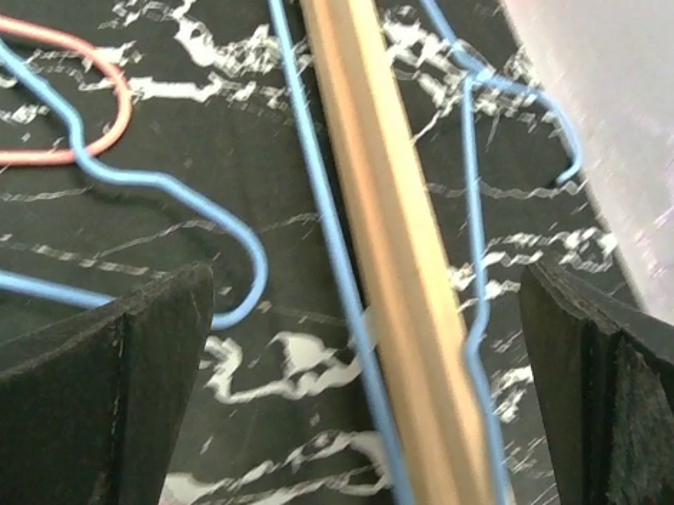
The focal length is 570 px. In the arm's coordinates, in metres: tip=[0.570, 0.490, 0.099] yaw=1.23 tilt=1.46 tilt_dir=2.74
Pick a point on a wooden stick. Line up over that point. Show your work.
Wooden stick: pixel (391, 216)
Going straight down, the gripper lands at: (278, 346)
Gap right in the image ≈ 0.025 m
Gap up in the image ≈ 0.041 m
Image right, in the arm's axes = (cos(yaw), sin(yaw)) = (cos(1.23), sin(1.23)) = (0.334, 0.942)
Image up, in the arm's axes = (-sin(yaw), cos(yaw)) = (-0.942, 0.334)
Move = gap right · image right + gap up · image up = 0.025 · (0.334, 0.942) + 0.041 · (-0.942, 0.334) = (-0.030, 0.037) m
New position = tip + move = (0.570, 0.490) + (-0.030, 0.037) = (0.540, 0.527) m
Length of the move = √((-0.030)² + 0.037²) = 0.048 m
Lined up before the move (within 0.02 m)? 0.048 ≥ 0.02, so no
